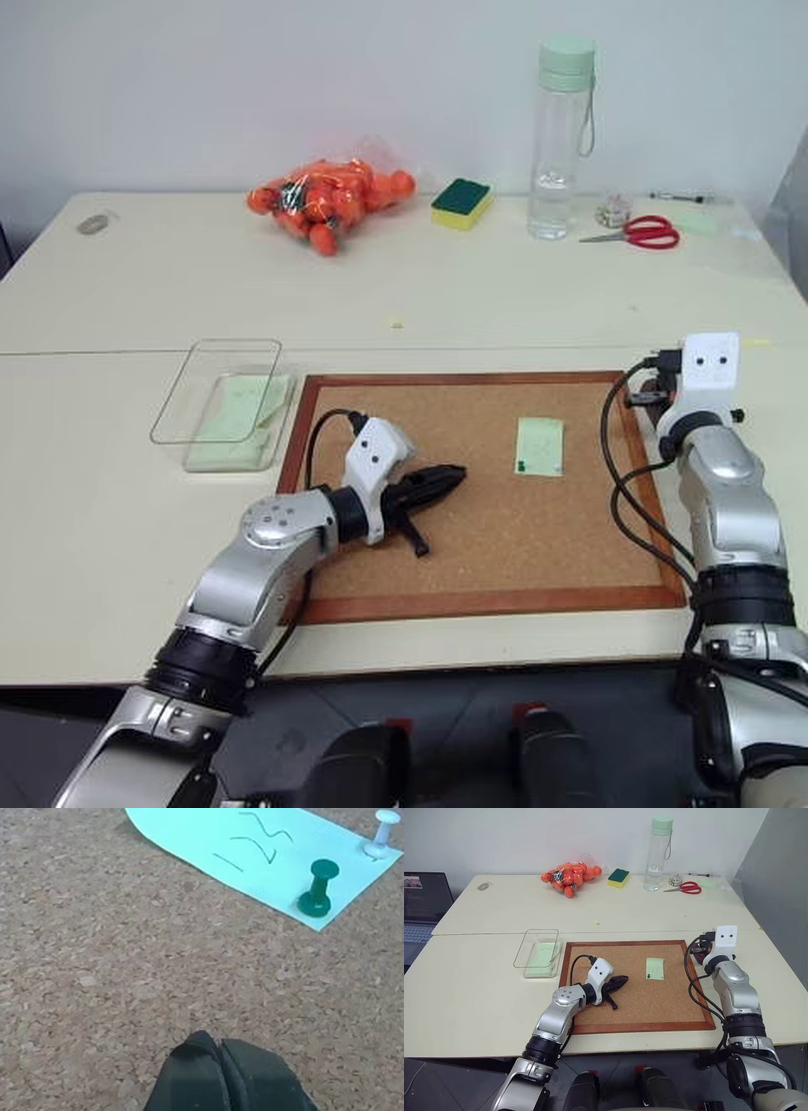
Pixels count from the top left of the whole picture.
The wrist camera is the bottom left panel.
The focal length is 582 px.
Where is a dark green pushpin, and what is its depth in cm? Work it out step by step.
Position in the image: (319, 888)
Edges: (311, 915), (324, 860)
Apparent size = √((324 - 311)² + (915 - 860)²) = 57 px
True size ≈ 1.4 cm
Depth = focal length × true size / apparent size = 582 × 1.4 / 57 = 14.3 cm
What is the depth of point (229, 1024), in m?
0.121
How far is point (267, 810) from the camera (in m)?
0.186
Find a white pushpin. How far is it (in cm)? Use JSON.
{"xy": [382, 832], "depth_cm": 16.5}
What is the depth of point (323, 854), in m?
0.170
